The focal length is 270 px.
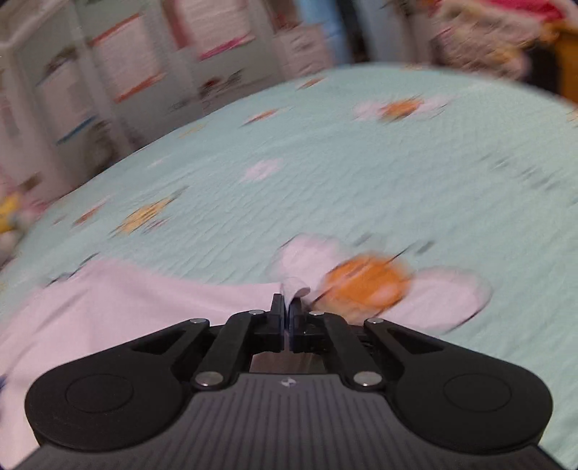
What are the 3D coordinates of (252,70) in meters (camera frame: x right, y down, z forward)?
(-0.283, -1.231, 1.710)

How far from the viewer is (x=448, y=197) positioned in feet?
0.630

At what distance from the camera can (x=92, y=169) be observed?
178.6cm

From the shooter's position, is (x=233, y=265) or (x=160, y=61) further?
(x=160, y=61)

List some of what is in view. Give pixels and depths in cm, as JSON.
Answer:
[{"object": "printed orange-and-white flower", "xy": [365, 280], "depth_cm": 16.0}]

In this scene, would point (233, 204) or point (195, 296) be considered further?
point (233, 204)

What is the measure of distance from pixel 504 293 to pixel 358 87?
0.630 meters

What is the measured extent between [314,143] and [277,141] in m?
0.082

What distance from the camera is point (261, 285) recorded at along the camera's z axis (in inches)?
7.18

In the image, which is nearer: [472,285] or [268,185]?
[472,285]

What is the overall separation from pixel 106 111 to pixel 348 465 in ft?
7.724

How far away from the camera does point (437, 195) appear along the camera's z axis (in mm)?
199

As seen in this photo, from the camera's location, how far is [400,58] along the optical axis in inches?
71.90

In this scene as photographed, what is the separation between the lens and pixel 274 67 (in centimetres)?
173.0

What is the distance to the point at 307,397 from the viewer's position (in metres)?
0.054

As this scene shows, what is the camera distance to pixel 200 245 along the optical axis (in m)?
0.250

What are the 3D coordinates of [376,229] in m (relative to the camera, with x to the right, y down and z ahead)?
(0.063, -0.005, 0.192)

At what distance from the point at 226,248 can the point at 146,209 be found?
0.256 meters
